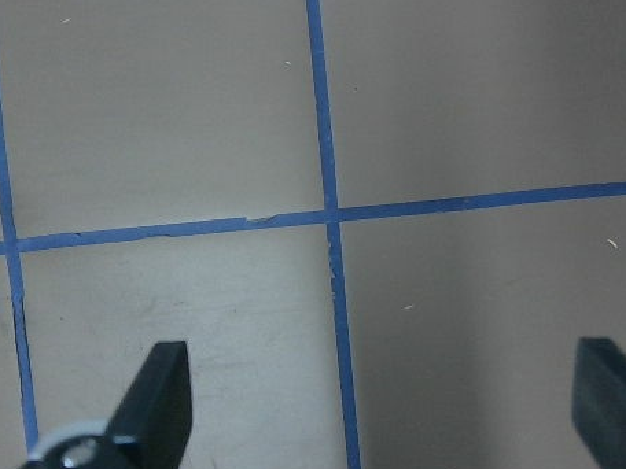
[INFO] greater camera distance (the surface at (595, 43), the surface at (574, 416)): The surface at (595, 43).
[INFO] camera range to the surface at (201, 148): 18.7 inches.
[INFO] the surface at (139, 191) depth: 18.9 inches.
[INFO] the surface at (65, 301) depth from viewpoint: 19.2 inches.
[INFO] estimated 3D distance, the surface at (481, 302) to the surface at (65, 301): 12.2 inches.
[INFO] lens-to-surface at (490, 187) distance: 18.5 inches.
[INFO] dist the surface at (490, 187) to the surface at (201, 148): 8.5 inches.
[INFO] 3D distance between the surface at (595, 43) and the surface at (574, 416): 15.3 inches.
